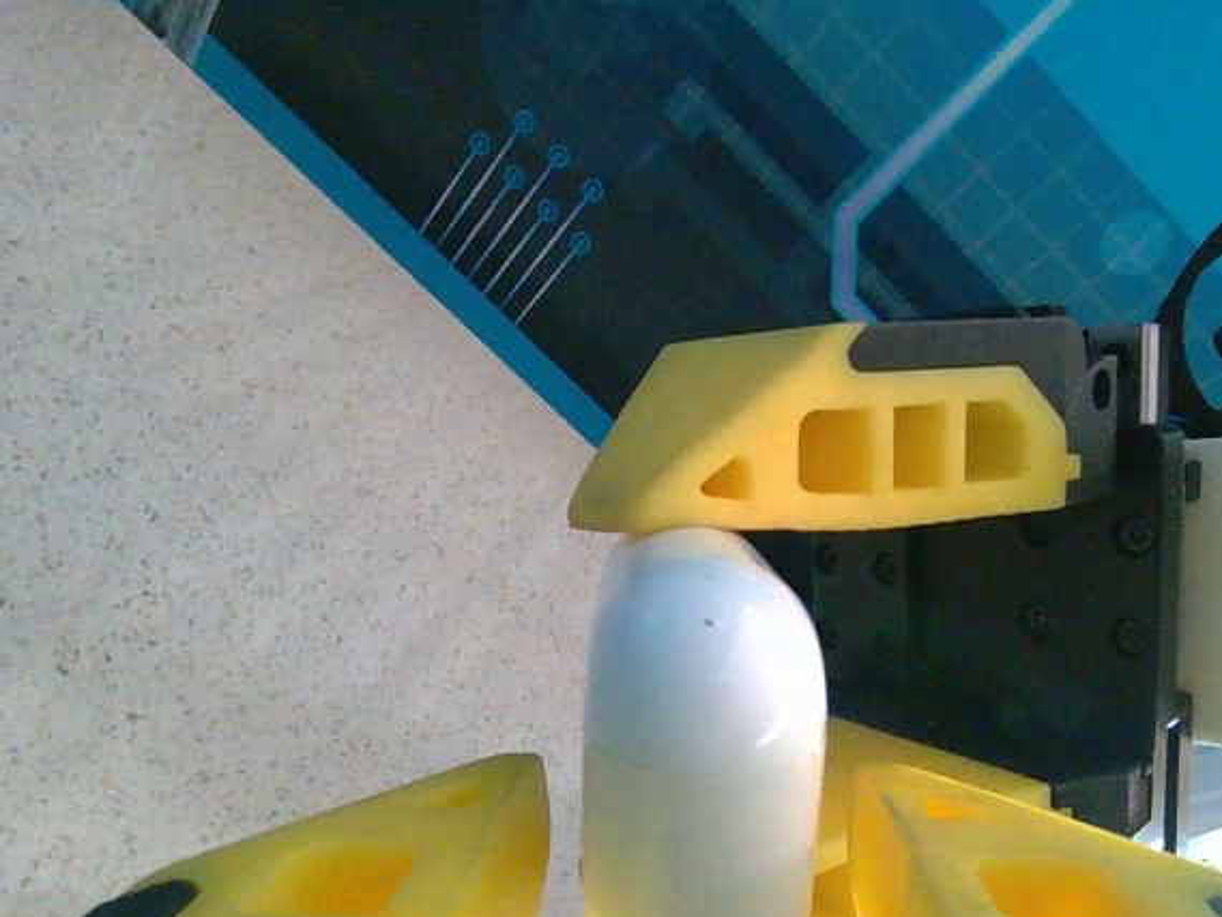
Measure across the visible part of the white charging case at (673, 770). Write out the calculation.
Actual size ≈ 2.3 cm
Opposite edges: (585, 770), (823, 770)
Size in pixels = 823 - 585 = 238 px
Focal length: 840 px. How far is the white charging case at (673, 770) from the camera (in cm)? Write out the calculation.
Depth = focal length · actual size / size in pixels = 840 · 2.3 / 238 = 8.1 cm
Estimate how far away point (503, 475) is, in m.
0.580
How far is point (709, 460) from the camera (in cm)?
9.5
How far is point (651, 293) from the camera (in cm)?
67.7
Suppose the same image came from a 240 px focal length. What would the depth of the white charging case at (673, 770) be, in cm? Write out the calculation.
Depth = focal length · actual size / size in pixels = 240 · 2.3 / 238 = 2.3 cm
